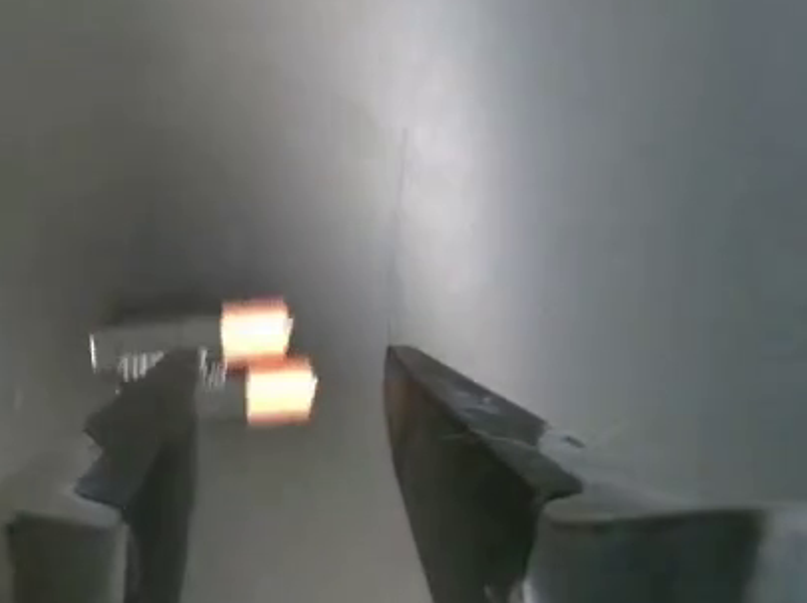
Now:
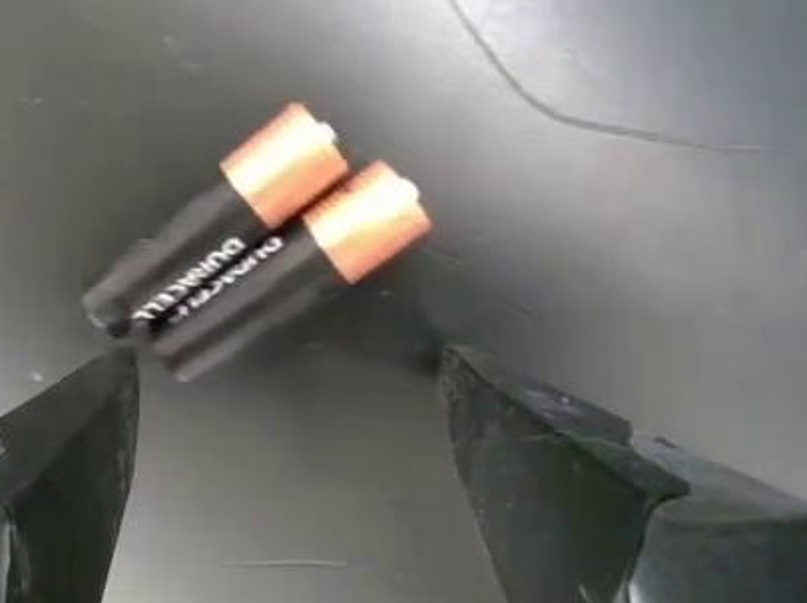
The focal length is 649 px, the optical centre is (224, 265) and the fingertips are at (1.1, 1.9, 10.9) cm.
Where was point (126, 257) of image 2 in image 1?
[137, 329]
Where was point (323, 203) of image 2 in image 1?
[263, 366]
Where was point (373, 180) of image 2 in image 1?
[296, 371]
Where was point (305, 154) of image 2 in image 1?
[271, 334]
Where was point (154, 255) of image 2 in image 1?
[156, 339]
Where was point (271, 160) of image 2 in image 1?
[251, 328]
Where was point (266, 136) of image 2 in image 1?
[255, 310]
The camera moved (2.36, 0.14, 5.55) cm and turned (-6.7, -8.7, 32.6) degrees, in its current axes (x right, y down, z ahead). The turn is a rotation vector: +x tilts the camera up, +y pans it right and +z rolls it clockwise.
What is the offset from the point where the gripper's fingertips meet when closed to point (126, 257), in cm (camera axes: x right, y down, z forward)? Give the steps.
In image 1: (137, 329)
Lens distortion: small
With the camera's turn undone = (137, 329) rotated by (6.7, 8.7, -32.6) degrees = (258, 266)
Shift in x = 258 - 126 = 132 px
Pixels from centre = 258 - 224 = 34 px
Depth = (focal length * move right - pixels from centre * move ahead) / shift = (649 * 2.36 - 34 * 5.55) / 132 = (1531.64 - 188.7) / 132 = 1342.94 / 132 = 10.2 cm
Right of the camera = (x - centre x) * depth / focal length = (126 - 224) * 10.2 / 649 = -1.5 cm
Down from the camera = (y - centre y) * depth / focal length = (257 - 265) * 10.2 / 649 = -0.1 cm
From the fingertips = (right, down, depth) - fingertips = (-1.5, -0.1, 10.2) - (1.1, 1.9, 10.9) = (-2.6, -2.0, -0.7) cm
Would closing now pinch that exact spot? no
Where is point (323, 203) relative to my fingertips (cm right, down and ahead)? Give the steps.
In image 1: (263, 366)
Lens distortion: small
With the camera's turn undone = (263, 366) rotated by (6.7, 8.7, -32.6) degrees = (386, 230)
Shift in x = 386 - 323 = 63 px
Pixels from centre = 386 - 224 = 162 px
Depth = (focal length * move right - pixels from centre * move ahead) / shift = (649 * 2.36 - 162 * 5.55) / 63 = (1531.64 - 899.1) / 63 = 632.54 / 63 = 10.0 cm
Right of the camera = (x - centre x) * depth / focal length = (323 - 224) * 10.0 / 649 = 1.5 cm
Down from the camera = (y - centre y) * depth / focal length = (203 - 265) * 10.0 / 649 = -1.0 cm
From the fingertips = (right, down, depth) - fingertips = (1.5, -1.0, 10.0) - (1.1, 1.9, 10.9) = (0.4, -2.9, -0.9) cm
Would closing now pinch that exact spot? no
